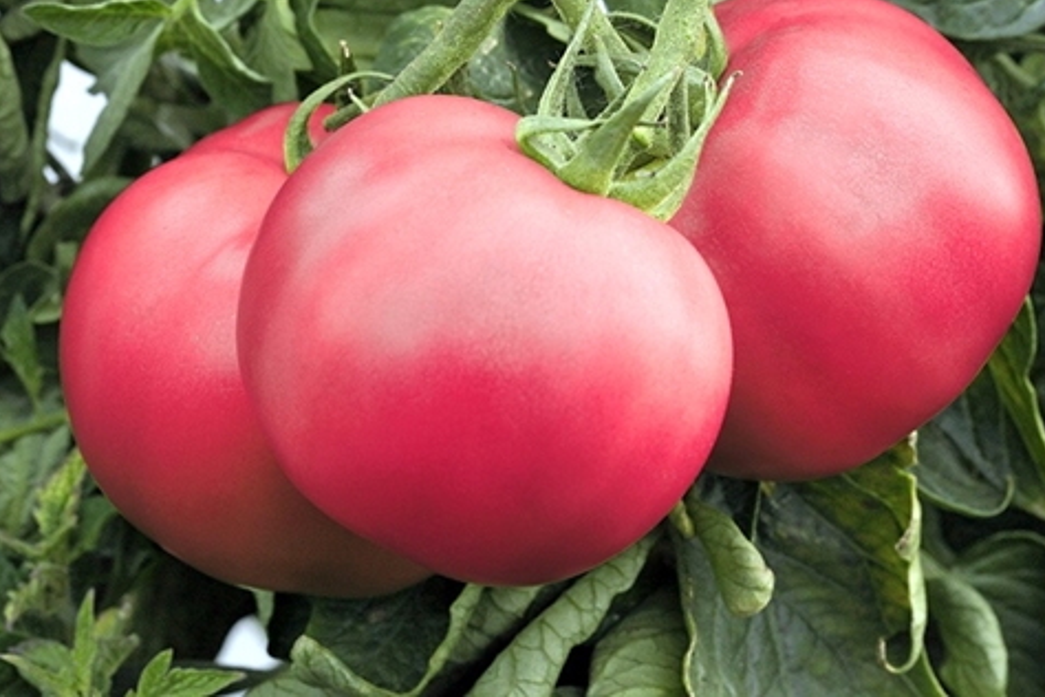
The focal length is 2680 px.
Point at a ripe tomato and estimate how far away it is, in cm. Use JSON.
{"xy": [477, 349], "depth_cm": 40.0}
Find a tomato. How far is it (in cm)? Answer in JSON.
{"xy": [854, 226], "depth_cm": 43.9}
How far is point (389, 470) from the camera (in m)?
0.407
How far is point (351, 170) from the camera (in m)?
0.418
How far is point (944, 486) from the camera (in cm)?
55.5
